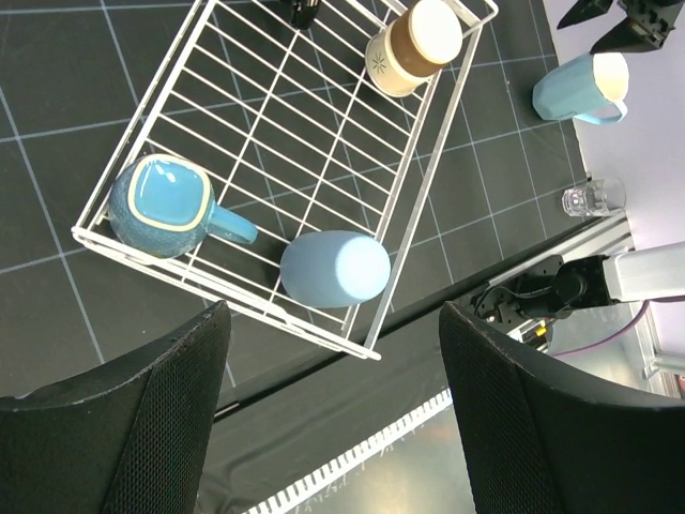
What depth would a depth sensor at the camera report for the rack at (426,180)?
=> 43.8 centimetres
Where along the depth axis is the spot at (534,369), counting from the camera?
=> 8.6 centimetres
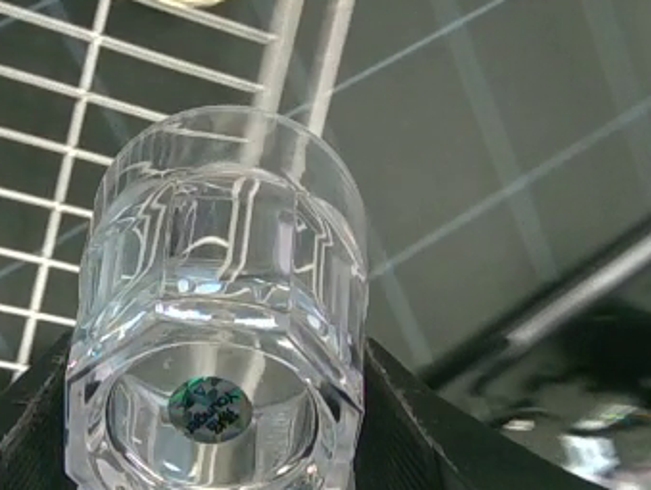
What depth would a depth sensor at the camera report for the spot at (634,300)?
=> 53.3 centimetres
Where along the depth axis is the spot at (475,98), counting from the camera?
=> 47.7 centimetres
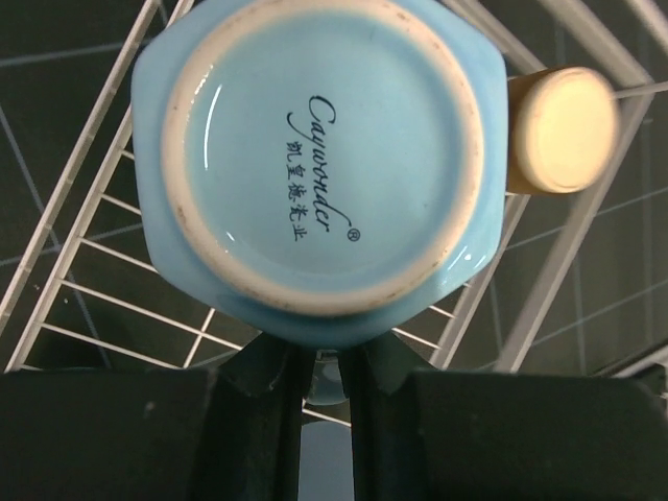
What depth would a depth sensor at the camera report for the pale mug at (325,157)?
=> 6.8 centimetres
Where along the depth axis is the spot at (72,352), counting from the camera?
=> 26.8 centimetres
